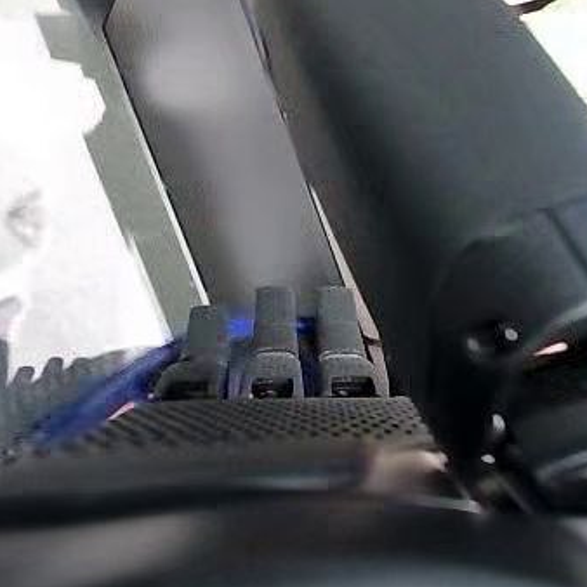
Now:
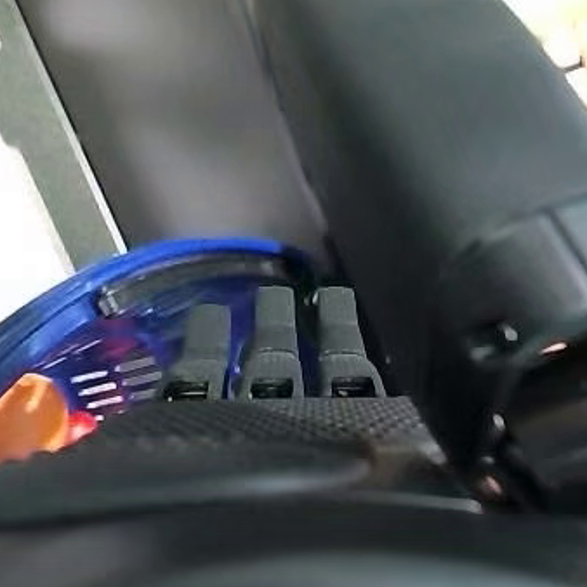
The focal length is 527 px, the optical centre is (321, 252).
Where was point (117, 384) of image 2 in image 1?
hidden
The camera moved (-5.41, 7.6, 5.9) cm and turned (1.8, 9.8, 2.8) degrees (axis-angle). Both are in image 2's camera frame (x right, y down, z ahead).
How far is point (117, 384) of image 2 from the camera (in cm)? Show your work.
In image 1: hidden, so can't triangulate
Depth by eye ≈ 45.0 cm
